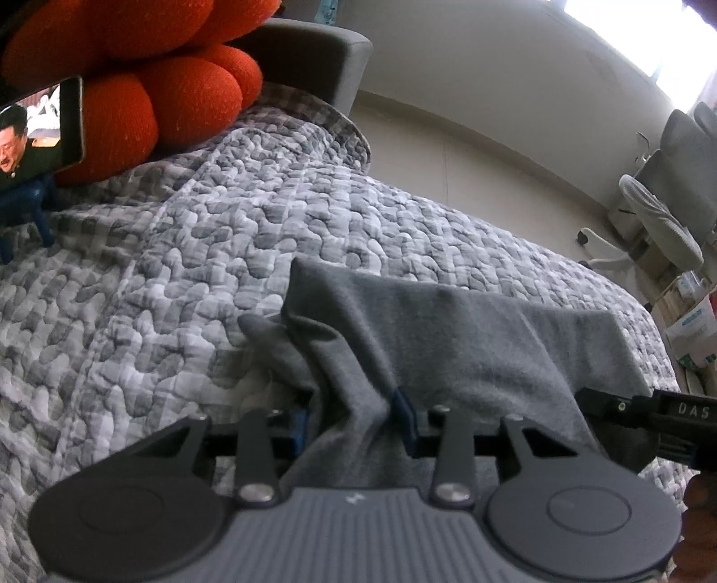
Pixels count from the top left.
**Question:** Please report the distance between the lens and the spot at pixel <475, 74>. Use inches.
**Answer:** 58.5 inches

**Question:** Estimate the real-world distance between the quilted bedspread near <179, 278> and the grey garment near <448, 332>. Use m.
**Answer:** 0.167 metres

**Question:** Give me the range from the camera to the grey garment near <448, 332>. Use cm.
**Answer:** 17.7 centimetres

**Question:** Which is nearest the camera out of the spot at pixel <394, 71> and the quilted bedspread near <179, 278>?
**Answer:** the quilted bedspread near <179, 278>

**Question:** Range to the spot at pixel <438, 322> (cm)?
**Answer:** 17.8 centimetres

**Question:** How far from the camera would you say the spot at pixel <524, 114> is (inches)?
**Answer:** 62.4 inches

